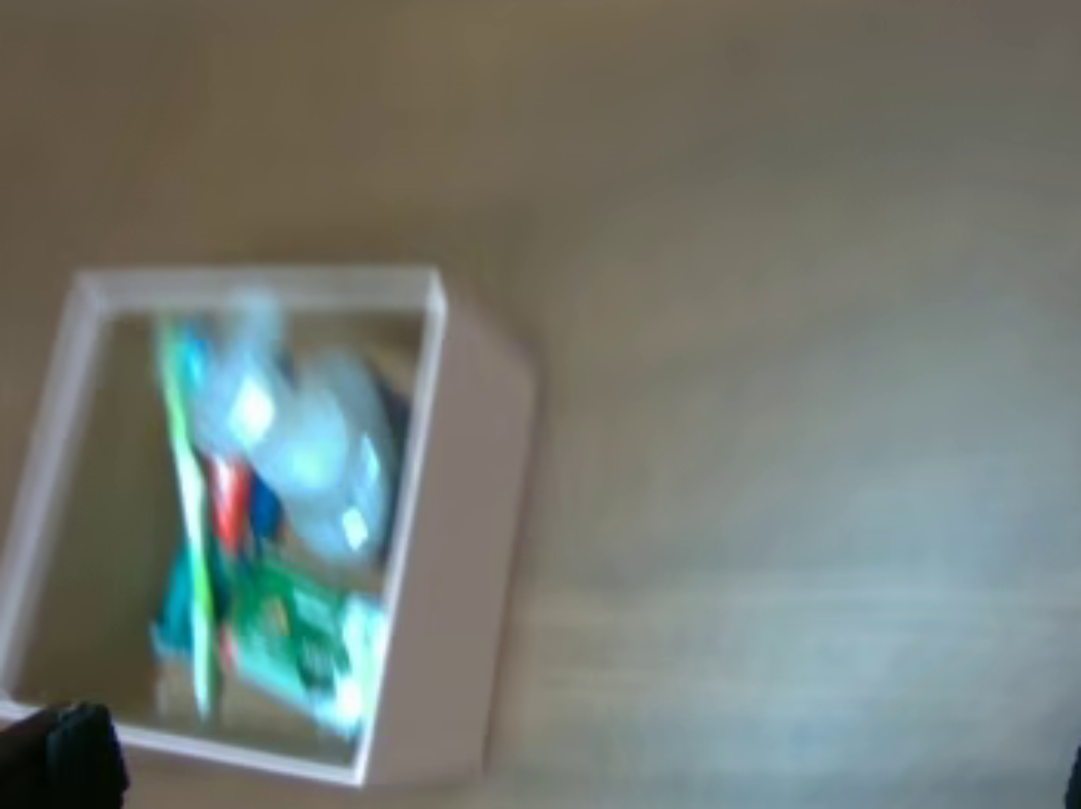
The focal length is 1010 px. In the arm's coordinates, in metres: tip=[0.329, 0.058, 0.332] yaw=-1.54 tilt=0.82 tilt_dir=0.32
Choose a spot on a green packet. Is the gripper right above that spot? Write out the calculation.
Green packet: pixel (304, 628)
Going straight down, the gripper lands at: (837, 761)
Gap right in the picture ~ -0.232 m
Gap up in the picture ~ 0.057 m
Picture right, in the arm's axes = (cos(yaw), sin(yaw)) = (cos(-1.54), sin(-1.54)) = (0.031, -1.000)
Picture up, in the arm's axes = (-sin(yaw), cos(yaw)) = (1.000, 0.031)
Move = gap right * picture right + gap up * picture up = -0.232 * (0.031, -1.000) + 0.057 * (1.000, 0.031) = (0.050, 0.234) m
New position = tip + move = (0.329, 0.058) + (0.050, 0.234) = (0.379, 0.292) m
Length of the move = sqrt(0.050**2 + 0.234**2) = 0.239 m
Lined up (within 0.02 m)? 0.239 >= 0.02, so no
